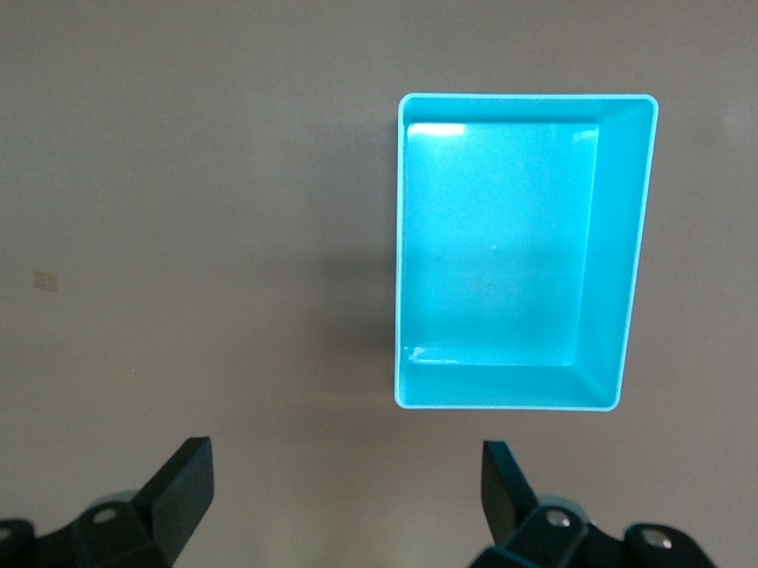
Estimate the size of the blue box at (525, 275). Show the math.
True size ≈ 31.5 cm
Endpoints: (523, 409), (528, 95)
Size in the image = √((528 - 523)² + (409 - 95)²) = 314 px
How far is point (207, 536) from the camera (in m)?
0.66
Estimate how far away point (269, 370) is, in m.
0.60
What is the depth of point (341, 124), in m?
0.52
